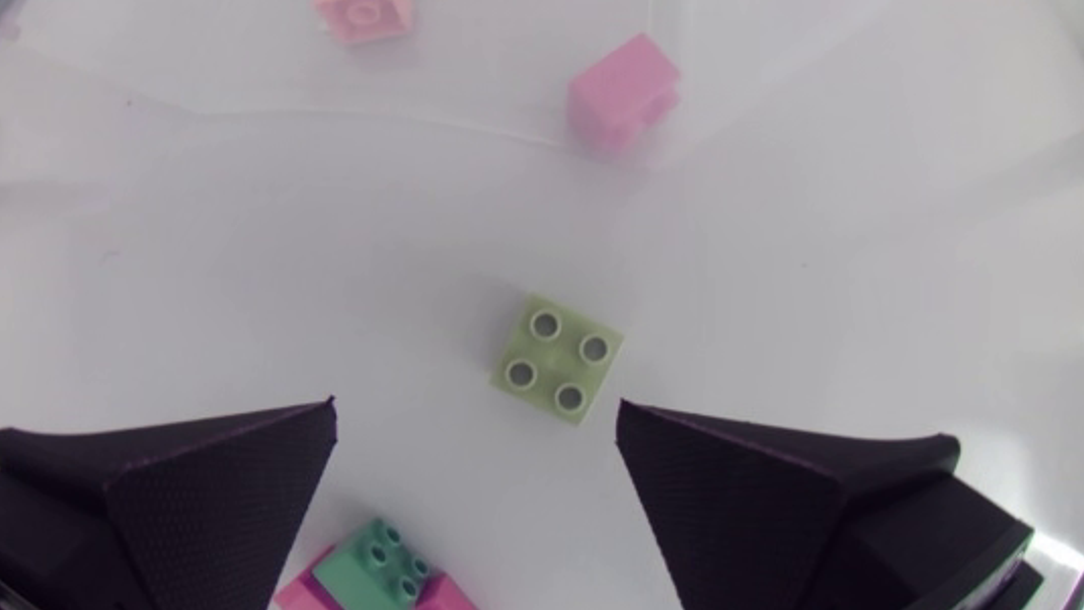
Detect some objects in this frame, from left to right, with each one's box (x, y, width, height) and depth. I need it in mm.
1. teal toy block: [492, 294, 132, 130], 135 mm
2. light pink toy block: [567, 34, 114, 120], 122 mm

